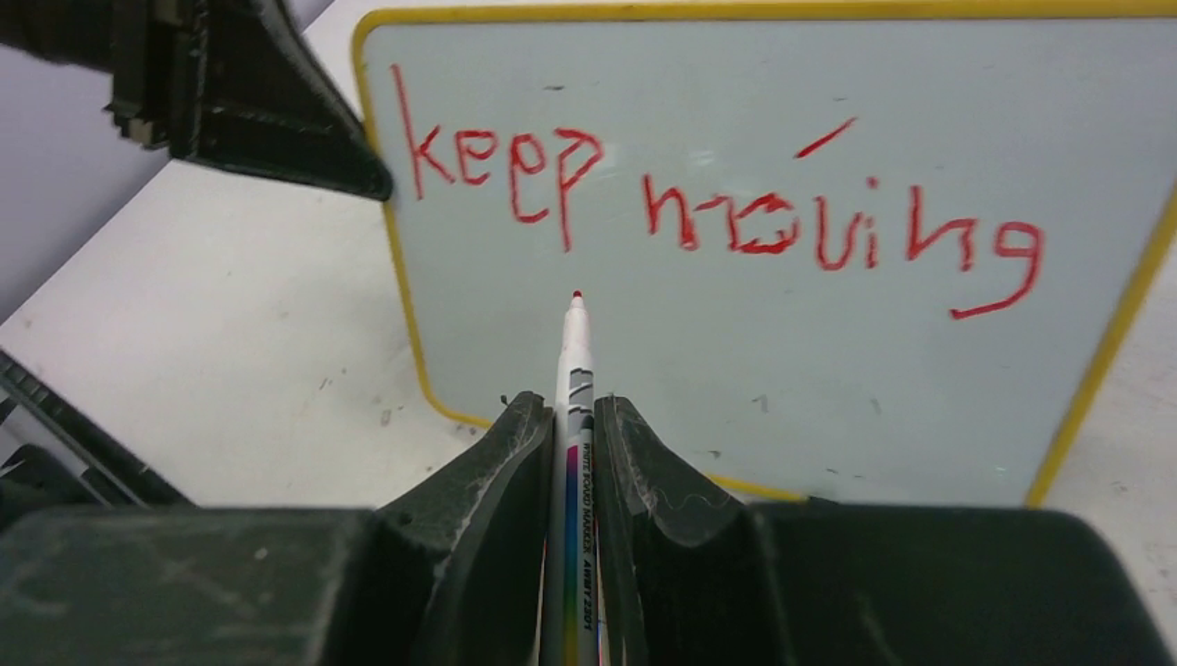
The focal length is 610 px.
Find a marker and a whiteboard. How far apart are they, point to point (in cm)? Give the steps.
Marker: pixel (569, 555), depth: about 11.0 cm
Whiteboard: pixel (872, 373), depth: about 23.7 cm
Gap in the image plane: about 11.9 cm
Depth gap = 23.7 - 11.0 = 12.7 cm
Distance = sqrt(gap in the image plane^2 + depth gap^2) = sqrt(11.9^2 + 12.7^2) = 17.4 cm
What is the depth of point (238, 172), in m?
0.254
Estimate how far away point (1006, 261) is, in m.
0.198
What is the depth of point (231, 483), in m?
0.390
